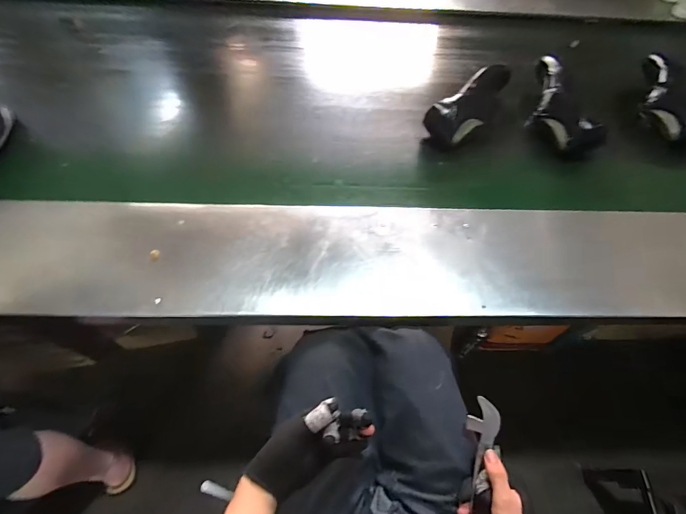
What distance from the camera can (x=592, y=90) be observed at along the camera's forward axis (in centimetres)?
103.3

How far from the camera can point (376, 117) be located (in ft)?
2.928

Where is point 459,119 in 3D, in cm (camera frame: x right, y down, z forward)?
(25.7, -30.1, 80.8)

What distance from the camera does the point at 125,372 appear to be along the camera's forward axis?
1.196 m

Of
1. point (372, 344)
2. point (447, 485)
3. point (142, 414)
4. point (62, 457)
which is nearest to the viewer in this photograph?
point (447, 485)

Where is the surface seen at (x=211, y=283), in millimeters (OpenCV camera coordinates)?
(-214, 44, 623)

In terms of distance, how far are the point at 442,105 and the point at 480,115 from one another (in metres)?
0.114

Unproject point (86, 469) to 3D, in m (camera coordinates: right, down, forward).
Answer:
(-0.592, 0.495, 0.895)

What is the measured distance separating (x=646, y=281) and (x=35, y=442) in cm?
133.0

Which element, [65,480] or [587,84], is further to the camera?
[587,84]

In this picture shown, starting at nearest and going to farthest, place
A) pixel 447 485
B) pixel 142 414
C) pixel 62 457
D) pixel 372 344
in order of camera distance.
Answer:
1. pixel 447 485
2. pixel 372 344
3. pixel 62 457
4. pixel 142 414

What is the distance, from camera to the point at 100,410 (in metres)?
1.165

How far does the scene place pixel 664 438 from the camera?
942mm

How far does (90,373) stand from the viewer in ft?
3.867

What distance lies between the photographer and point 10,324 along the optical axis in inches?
43.65

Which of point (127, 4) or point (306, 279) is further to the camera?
point (127, 4)

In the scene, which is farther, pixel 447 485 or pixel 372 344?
pixel 372 344

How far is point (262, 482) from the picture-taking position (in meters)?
0.470

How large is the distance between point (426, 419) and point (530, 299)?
0.906 feet

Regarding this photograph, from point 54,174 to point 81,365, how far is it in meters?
0.585

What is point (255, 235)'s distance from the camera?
671mm

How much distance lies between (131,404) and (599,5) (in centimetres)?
203.4

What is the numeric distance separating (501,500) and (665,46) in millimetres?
1182
